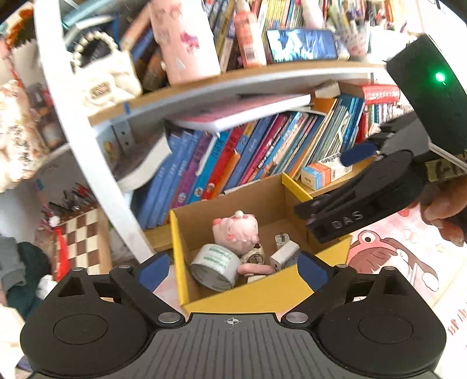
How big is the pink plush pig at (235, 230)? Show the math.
Physical span ~ 6.6 cm
Endpoints: (230, 217), (244, 253)
Span in pixels = sqrt((244 - 230)**2 + (253 - 217)**2) = 39 px
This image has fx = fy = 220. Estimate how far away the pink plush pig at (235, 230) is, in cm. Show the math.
Distance = focal length * physical span / span in pixels = 220 * 6.6 / 39 = 37.2 cm
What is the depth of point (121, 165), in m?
0.439
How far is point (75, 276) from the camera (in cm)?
7.4
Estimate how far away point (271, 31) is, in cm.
30.9
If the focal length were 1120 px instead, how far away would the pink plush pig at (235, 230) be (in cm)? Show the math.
Distance = focal length * physical span / span in pixels = 1120 * 6.6 / 39 = 189.5 cm
